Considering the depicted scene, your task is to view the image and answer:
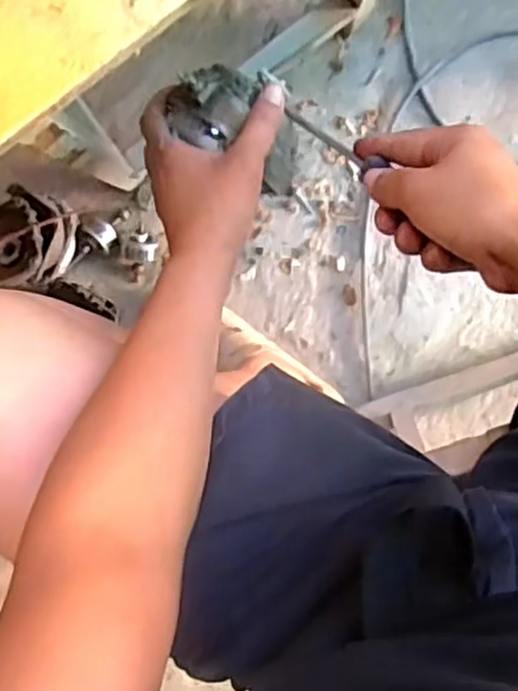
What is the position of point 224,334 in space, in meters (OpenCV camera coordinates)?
(-0.036, -0.010, 0.774)

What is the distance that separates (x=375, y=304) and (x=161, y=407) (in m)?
0.46

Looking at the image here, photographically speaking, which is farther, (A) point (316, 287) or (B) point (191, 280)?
(A) point (316, 287)

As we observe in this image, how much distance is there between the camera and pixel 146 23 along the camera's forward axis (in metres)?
0.39

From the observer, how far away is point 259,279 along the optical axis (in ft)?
2.72

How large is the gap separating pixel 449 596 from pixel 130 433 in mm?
178

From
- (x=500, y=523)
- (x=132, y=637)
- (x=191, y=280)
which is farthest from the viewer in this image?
(x=191, y=280)

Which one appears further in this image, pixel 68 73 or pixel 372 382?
pixel 372 382

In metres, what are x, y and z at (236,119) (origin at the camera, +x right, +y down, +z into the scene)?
(-0.014, -0.147, 0.500)

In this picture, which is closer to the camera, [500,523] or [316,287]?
[500,523]

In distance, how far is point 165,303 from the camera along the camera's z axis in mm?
443

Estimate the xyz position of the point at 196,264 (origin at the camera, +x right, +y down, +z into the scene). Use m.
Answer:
(-0.038, -0.049, 0.465)

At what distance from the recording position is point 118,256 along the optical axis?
2.680 ft

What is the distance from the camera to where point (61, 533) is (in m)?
0.34

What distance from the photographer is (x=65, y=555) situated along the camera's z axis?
32.8cm

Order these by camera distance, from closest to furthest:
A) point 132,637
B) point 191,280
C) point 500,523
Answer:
point 132,637, point 500,523, point 191,280

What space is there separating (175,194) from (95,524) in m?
0.25

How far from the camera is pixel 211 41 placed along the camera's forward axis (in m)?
0.81

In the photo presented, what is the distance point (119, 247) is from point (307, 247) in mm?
202

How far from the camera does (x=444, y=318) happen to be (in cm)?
81.5

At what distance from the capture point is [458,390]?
80.3cm

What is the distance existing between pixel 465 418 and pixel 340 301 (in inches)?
7.62

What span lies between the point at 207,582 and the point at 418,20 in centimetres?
64.9
